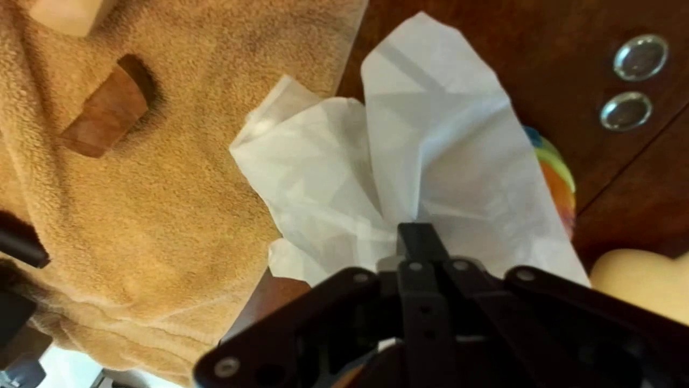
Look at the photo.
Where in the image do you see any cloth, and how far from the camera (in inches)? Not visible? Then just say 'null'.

(452, 129), 6.4 inches

